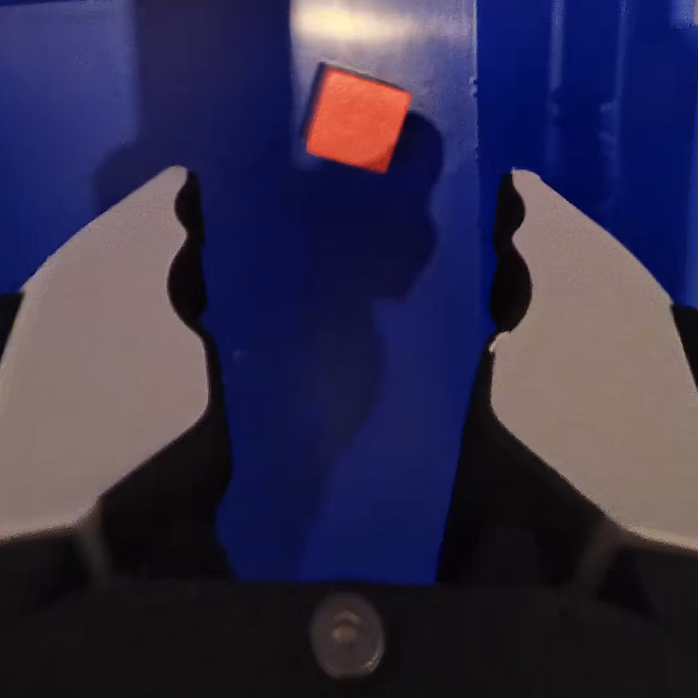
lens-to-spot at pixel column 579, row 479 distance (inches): 2.8
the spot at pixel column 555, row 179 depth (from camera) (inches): 6.2
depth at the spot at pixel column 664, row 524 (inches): 2.6
